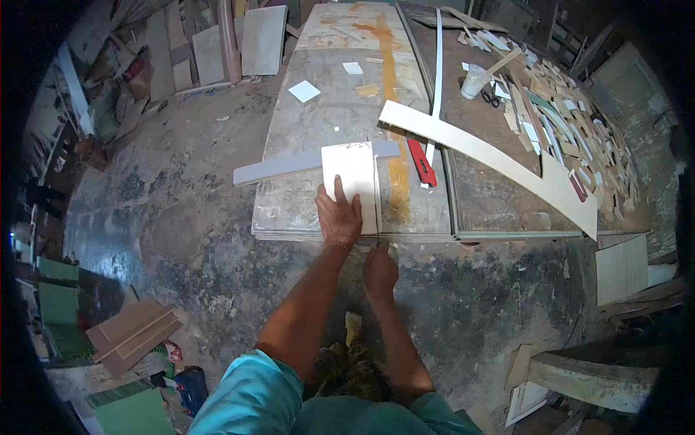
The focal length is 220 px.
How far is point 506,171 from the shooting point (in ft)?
1.420

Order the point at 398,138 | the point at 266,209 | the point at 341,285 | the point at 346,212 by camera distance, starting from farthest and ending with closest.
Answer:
the point at 341,285 > the point at 398,138 > the point at 266,209 > the point at 346,212

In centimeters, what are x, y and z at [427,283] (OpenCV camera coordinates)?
(42.8, 33.4, 119.4)

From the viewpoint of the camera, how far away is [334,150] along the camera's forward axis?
0.416 m

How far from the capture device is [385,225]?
456 millimetres

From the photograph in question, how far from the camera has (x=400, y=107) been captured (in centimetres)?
46.7

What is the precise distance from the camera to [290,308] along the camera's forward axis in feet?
0.829

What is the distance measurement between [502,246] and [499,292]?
306 mm

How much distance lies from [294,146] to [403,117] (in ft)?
0.863

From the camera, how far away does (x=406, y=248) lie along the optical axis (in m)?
1.214

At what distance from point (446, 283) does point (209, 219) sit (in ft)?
5.030

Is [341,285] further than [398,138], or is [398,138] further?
[341,285]

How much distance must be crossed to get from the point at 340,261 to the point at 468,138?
1.352 ft

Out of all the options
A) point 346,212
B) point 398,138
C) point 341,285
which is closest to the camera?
point 346,212

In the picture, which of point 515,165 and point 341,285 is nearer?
point 515,165

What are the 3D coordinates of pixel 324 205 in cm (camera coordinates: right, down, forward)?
(-5.4, -3.7, 41.5)

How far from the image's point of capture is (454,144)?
44.5 cm

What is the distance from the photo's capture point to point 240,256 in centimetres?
120.1

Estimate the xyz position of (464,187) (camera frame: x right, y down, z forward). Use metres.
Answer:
(0.234, -0.078, 0.423)

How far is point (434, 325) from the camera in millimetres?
1141

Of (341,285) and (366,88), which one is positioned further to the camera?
(341,285)

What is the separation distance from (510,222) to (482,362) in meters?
1.205

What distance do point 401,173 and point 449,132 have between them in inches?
6.13
